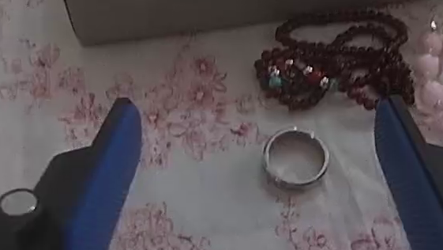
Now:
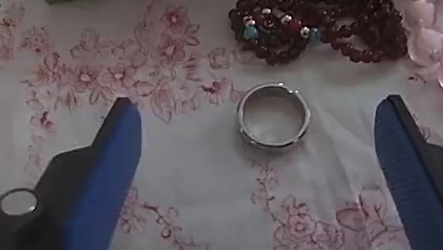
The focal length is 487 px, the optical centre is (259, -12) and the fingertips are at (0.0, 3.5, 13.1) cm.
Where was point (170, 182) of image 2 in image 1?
[202, 215]
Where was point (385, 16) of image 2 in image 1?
[395, 69]
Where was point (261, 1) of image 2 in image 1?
[284, 53]
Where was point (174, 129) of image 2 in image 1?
[204, 167]
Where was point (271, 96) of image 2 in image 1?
[293, 139]
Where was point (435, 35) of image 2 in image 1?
[439, 88]
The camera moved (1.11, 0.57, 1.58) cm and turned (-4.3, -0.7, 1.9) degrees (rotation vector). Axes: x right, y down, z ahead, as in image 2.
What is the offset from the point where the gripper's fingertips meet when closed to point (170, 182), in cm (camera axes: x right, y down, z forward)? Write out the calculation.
Same point in image 1: (202, 215)
Lens distortion: large, but it mostly cancels out here
With the camera's turn undone = (202, 215) rotated by (4.3, 0.7, -1.9) degrees = (216, 173)
Shift in x = 216 - 170 = 46 px
Pixels from centre = 216 - 259 = -43 px
Depth = (focal length * move right - pixels from centre * move ahead) / shift = (487 * 1.11 - (-43) * 1.58) / 46 = (540.57 - (-67.94)) / 46 = 608.51 / 46 = 13.2 cm
Right of the camera ~ -2.6 cm
Down from the camera ~ 5.6 cm
Offset = (right, down, depth) - fingertips = (-2.6, 5.6, 13.2) - (0.0, 3.5, 13.1) = (-2.6, 2.1, 0.1) cm
Between the fingers? no
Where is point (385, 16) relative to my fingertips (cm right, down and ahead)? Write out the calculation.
Same point in image 1: (395, 69)
Lens distortion: too large to triangulate
Estimated depth ~ 15.7 cm
Right of the camera = (x - centre x) * depth / focal length = (385 - 259) * 15.7 / 487 = 4.1 cm
Down from the camera = (y - centre y) * depth / focal length = (16 - (-12)) * 15.7 / 487 = 0.9 cm
Offset = (right, down, depth) - fingertips = (4.1, 0.9, 15.7) - (0.0, 3.5, 13.1) = (4.1, -2.6, 2.6) cm
Between the fingers? no
